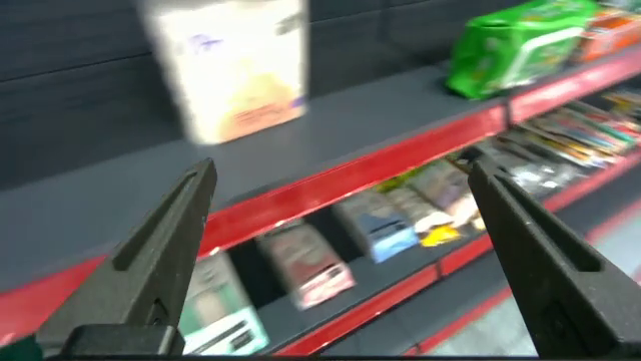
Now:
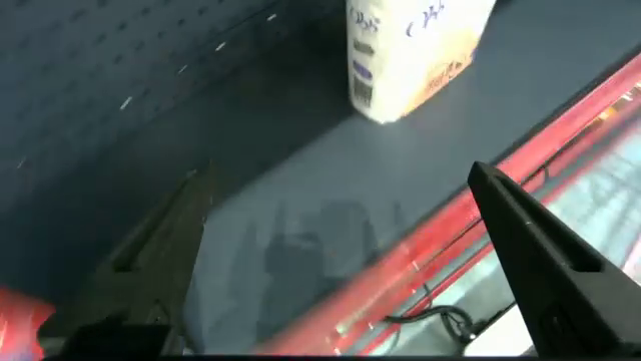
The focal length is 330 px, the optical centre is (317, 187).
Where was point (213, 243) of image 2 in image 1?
[16, 197]
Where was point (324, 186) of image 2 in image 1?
[125, 171]
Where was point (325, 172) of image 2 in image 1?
[133, 163]
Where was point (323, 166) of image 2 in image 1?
[134, 159]
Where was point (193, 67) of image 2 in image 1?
[79, 84]
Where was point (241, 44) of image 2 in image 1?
[126, 78]
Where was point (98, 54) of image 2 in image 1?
out of view
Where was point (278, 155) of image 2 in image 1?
[110, 150]
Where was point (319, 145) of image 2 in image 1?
[143, 147]
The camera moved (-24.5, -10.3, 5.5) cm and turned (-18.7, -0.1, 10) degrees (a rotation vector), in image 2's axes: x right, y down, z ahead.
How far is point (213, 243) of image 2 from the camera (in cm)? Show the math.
Match in image 1: (16, 197)
Lens distortion: small
Corrected for the turn = (16, 197) rotated by (18.7, 0.1, -10) degrees = (9, 142)
Shift in x = 9 - 213 = -204 px
Pixels from centre = 9 - 317 = -308 px
Depth = (focal length * move right - pixels from centre * move ahead) / shift = (330 * (-24.5) - (-308) * 5.5) / (-204) = (-8085 - (-1694)) / (-204) = -6391 / (-204) = 31.3 cm
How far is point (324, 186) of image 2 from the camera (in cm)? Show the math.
Match in image 1: (125, 171)
Lens distortion: small
Corrected for the turn = (125, 171) rotated by (18.7, 0.1, -10) degrees = (106, 95)
Shift in x = 106 - 324 = -218 px
Pixels from centre = 106 - 317 = -211 px
Depth = (focal length * move right - pixels from centre * move ahead) / shift = (330 * (-24.5) - (-211) * 5.5) / (-218) = (-8085 - (-1160.5)) / (-218) = -6924.5 / (-218) = 31.8 cm
